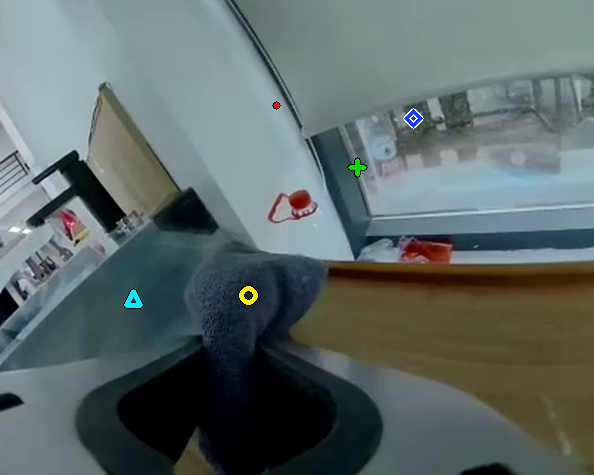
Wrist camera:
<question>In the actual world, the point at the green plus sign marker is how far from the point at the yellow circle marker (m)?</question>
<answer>0.558 m</answer>
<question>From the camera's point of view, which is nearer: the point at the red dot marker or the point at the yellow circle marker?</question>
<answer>The point at the yellow circle marker</answer>
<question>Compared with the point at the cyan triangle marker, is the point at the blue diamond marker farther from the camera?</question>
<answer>Yes</answer>
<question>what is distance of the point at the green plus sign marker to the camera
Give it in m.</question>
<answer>0.581 m</answer>
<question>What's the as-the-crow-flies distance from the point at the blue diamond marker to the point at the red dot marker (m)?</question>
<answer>0.478 m</answer>
